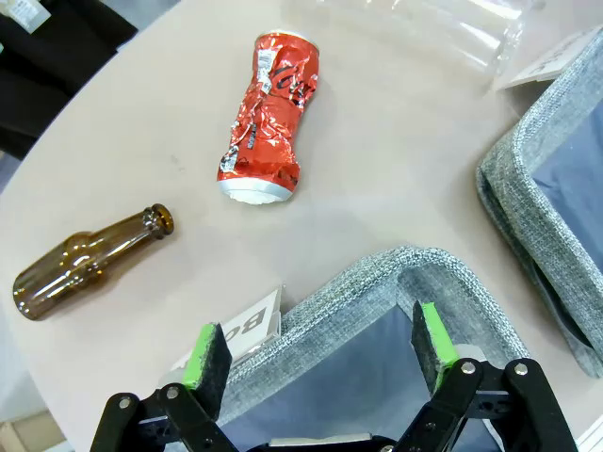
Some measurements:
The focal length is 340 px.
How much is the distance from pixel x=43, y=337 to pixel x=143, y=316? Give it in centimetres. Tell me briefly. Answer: Estimated: 16.3 centimetres.
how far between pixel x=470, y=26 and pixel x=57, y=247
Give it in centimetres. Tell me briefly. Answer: Around 44.0 centimetres, point to point.
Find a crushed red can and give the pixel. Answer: x=266, y=117
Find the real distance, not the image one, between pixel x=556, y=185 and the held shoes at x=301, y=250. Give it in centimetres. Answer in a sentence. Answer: This photo doesn't show any held shoes.
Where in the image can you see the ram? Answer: I can't tell, because I don't see any ram.
